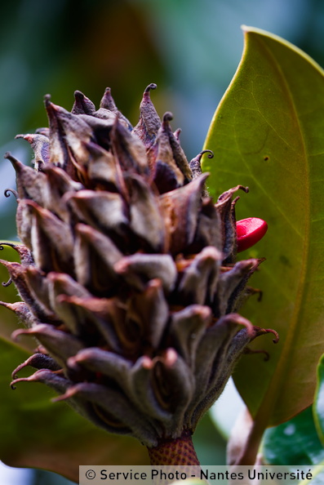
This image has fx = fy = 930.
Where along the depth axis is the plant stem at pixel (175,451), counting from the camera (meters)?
0.187 m.

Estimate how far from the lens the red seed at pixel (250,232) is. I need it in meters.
Depth: 0.204 m.

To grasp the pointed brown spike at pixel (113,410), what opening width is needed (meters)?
It's about 0.007 m across.

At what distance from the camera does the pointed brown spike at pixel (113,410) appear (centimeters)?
About 17.8 cm from the camera.

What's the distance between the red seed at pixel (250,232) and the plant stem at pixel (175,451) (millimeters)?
Just about 50 mm.

